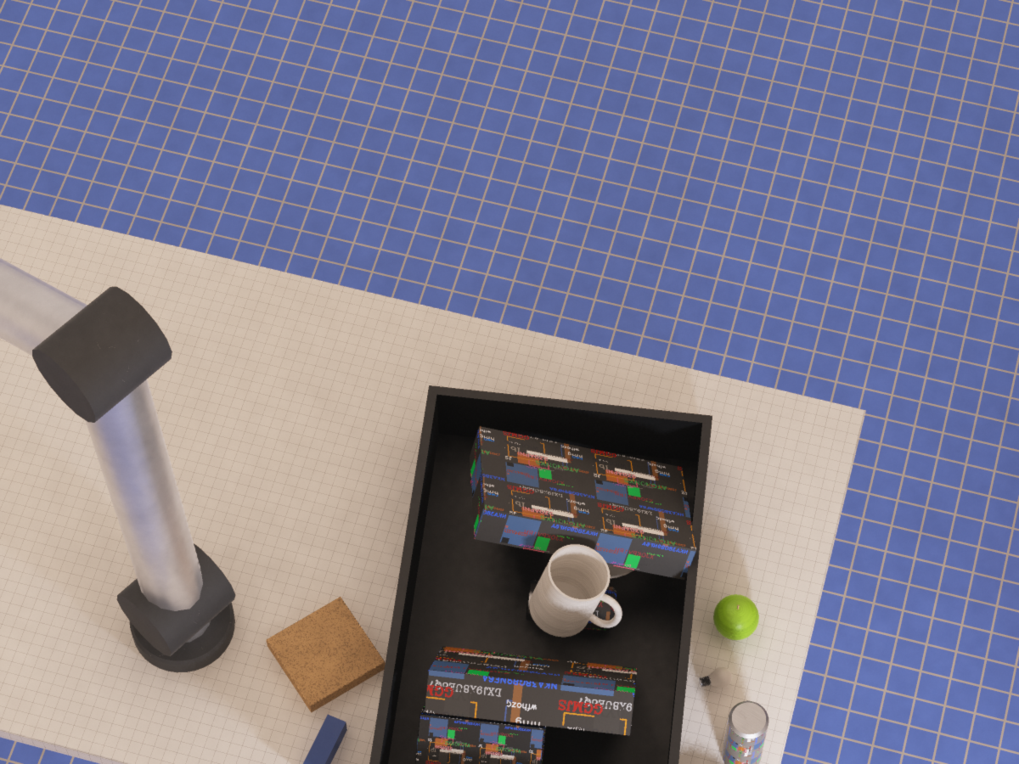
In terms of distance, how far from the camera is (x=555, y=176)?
4842mm

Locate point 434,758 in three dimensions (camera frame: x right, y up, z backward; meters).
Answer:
(-0.099, -0.498, -3.566)

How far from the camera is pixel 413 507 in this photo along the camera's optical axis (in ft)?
12.133

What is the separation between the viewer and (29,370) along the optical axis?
155.18 inches

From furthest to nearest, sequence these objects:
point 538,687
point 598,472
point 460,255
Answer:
point 460,255, point 598,472, point 538,687

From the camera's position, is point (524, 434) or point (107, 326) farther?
point (524, 434)

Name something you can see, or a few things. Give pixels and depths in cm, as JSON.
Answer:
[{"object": "bulb", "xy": [717, 678], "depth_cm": 367.7}, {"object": "box", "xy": [532, 690], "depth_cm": 349.5}]

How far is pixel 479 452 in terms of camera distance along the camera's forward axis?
370.1 centimetres

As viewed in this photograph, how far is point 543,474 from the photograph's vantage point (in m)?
3.688

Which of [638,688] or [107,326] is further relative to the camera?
[638,688]

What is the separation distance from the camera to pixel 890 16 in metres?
5.015

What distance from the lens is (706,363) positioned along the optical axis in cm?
465.3

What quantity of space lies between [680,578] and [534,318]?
1115 mm

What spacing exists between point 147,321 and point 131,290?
0.939 meters

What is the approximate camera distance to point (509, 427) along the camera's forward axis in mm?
3844

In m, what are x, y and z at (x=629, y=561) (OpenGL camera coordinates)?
(0.162, -0.243, -3.645)

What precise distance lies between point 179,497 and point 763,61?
6.308ft

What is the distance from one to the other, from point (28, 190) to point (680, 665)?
1.803 m
